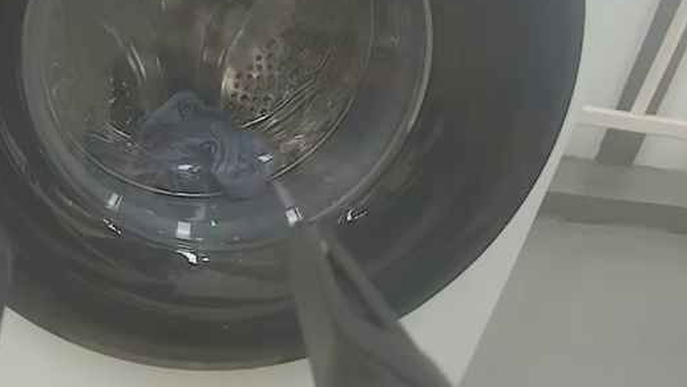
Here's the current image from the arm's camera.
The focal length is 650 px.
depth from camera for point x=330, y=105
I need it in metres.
0.54 m
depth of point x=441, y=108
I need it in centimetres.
52 cm
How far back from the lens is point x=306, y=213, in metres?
0.56 m
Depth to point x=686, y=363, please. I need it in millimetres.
1268 mm
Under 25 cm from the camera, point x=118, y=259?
no
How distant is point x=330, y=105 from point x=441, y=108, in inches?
3 in
